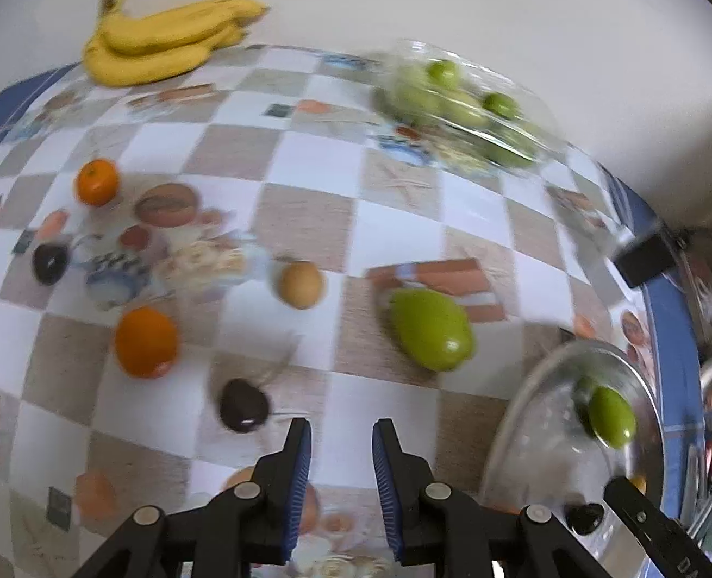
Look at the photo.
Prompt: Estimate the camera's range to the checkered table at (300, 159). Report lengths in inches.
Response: 9.5 in.

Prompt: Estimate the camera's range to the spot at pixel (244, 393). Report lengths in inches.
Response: 5.8 in.

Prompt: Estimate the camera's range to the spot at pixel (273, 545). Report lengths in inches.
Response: 2.1 in.

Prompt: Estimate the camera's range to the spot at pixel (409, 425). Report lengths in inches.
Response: 7.0 in.

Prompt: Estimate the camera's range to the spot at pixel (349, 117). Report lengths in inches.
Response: 11.0 in.

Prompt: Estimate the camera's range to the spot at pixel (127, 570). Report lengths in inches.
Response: 1.4 in.

